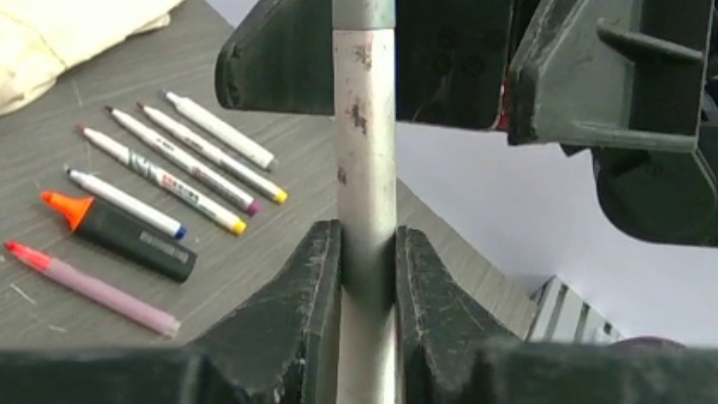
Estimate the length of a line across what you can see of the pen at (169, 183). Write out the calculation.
Actual size ~ 13.3 cm
Endpoints: (79, 127), (243, 229)
Size in the image = sqrt((243 - 79)**2 + (229 - 127)**2) = 193 px
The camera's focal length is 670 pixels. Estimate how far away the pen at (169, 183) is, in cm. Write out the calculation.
Depth = focal length * actual size / size in the image = 670 * 13.3 / 193 = 46.2 cm
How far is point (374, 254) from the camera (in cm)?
14.0
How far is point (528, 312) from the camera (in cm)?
63.5
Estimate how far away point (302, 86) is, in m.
0.166
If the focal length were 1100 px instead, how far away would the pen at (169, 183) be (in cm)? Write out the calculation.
Depth = focal length * actual size / size in the image = 1100 * 13.3 / 193 = 75.8 cm
